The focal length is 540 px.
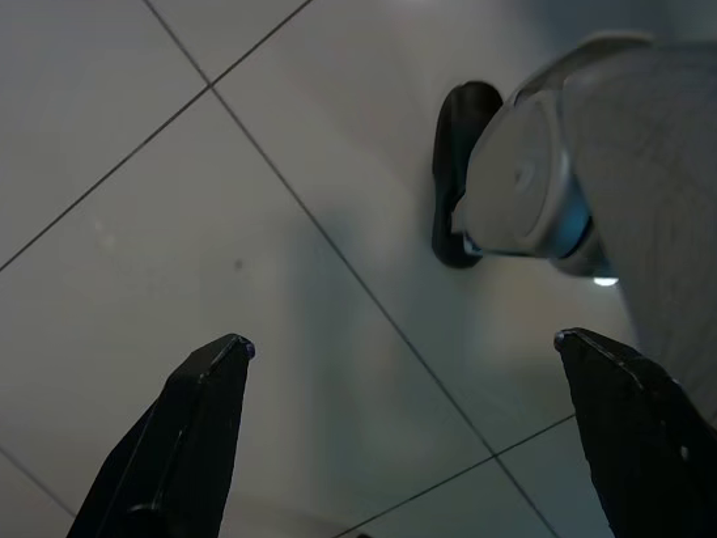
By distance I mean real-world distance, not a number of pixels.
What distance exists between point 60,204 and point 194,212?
0.15m

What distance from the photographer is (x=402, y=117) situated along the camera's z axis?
1.847 ft

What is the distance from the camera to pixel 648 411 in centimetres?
7.8

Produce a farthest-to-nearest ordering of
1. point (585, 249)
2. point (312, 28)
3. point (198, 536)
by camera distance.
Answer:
point (312, 28), point (585, 249), point (198, 536)

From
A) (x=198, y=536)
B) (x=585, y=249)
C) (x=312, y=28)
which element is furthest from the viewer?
(x=312, y=28)

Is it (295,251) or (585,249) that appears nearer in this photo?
(585,249)

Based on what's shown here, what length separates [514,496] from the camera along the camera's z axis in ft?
2.33

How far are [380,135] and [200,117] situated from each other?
191mm

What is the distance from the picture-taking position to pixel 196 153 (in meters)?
0.57

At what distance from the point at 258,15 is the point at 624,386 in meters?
0.55

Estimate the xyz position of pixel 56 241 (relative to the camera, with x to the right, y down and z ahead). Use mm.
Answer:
(-350, -32, 611)

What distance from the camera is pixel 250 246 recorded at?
1.983ft

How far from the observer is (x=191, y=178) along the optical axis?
58.3cm

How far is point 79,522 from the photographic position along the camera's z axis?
6.5 cm

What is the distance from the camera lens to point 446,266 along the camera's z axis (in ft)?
1.99

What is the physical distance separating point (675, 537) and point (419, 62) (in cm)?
53.8

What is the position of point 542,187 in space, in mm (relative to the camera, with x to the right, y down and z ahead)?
(73, -32, 212)

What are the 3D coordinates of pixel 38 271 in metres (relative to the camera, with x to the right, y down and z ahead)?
(-0.380, 0.003, 0.624)

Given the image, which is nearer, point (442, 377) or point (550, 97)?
point (550, 97)

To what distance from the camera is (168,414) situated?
0.259 feet

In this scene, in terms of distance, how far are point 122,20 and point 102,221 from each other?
21.5cm

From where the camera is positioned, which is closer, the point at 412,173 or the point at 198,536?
the point at 198,536

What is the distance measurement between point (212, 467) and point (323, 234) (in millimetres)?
520
